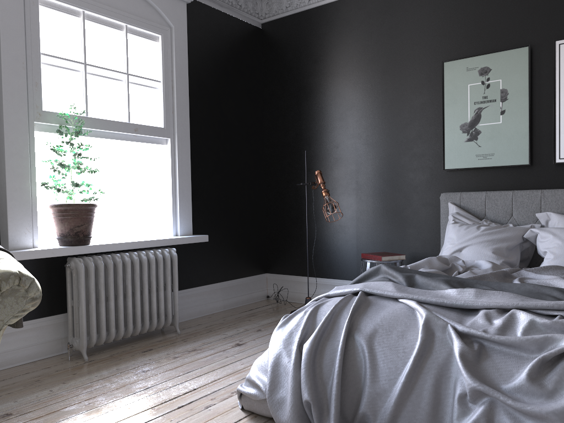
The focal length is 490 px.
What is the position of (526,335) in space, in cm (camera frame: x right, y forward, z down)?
(106, 213, 50)

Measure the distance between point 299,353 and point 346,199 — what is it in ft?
10.7

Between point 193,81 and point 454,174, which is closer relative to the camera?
point 454,174

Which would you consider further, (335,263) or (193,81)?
(335,263)

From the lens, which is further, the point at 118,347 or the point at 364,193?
the point at 364,193

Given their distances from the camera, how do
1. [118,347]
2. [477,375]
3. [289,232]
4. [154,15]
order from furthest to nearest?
1. [289,232]
2. [154,15]
3. [118,347]
4. [477,375]

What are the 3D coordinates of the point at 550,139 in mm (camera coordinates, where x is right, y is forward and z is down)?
(2381, 4331, -729)

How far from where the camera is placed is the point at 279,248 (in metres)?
6.19

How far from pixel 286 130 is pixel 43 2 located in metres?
2.98

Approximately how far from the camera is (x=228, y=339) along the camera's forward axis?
14.6 feet

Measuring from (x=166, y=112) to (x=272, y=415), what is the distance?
3.37 m

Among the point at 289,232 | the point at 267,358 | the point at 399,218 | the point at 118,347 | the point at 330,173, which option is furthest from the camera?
the point at 289,232

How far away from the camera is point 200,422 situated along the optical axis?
108 inches

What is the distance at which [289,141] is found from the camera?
19.8 ft

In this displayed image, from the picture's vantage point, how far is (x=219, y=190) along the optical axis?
563 centimetres

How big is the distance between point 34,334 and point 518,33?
493cm

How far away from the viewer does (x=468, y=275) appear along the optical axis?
3.25 m

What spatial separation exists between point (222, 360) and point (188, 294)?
153 centimetres

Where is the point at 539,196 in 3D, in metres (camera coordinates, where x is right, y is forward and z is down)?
(2.24, 4.26, -0.21)

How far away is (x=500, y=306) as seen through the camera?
2.35 meters

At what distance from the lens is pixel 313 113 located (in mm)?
5813

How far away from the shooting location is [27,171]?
3756mm

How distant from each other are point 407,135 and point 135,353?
340cm
